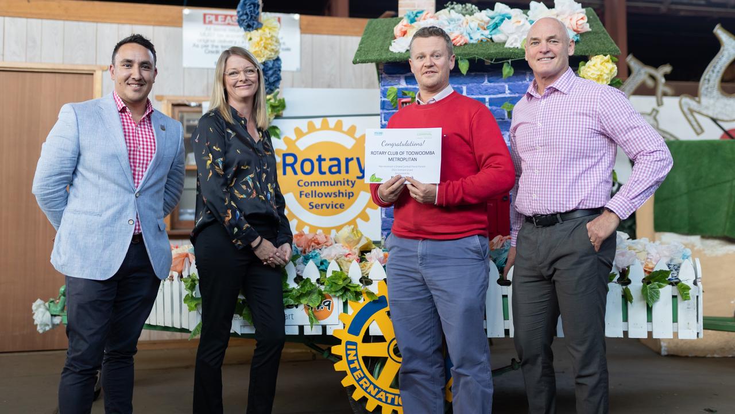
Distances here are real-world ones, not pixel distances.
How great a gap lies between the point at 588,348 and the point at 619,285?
844mm

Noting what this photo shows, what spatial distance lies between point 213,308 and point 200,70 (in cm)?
363

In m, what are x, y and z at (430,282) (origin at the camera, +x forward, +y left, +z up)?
(2.64, -0.25, -0.30)

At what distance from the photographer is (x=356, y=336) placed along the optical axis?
10.9 ft

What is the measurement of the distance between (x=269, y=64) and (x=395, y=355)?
2.34 meters

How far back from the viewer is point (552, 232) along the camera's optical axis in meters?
2.68

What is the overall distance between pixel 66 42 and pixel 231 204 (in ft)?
12.6

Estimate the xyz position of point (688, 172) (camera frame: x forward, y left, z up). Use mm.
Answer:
(5742, -2800, 303)

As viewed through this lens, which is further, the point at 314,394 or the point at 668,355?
the point at 668,355

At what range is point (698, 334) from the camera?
3357 mm

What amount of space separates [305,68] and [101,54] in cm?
181

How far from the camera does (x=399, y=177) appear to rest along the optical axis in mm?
2643

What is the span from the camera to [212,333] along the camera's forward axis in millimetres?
2914

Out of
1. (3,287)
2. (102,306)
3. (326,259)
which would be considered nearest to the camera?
(102,306)

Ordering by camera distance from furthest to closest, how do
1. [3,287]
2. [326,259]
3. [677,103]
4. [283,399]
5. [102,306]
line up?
[677,103], [3,287], [283,399], [326,259], [102,306]

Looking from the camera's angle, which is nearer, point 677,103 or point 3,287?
point 3,287

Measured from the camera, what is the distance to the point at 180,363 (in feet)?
17.8

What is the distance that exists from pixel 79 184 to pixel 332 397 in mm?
2352

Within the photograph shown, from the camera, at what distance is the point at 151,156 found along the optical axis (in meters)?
2.81

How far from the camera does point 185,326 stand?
3619mm

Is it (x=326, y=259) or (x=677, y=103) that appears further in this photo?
(x=677, y=103)

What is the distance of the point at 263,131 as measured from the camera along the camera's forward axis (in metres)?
3.15

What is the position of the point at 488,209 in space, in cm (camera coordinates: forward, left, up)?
(399, -74, -2)
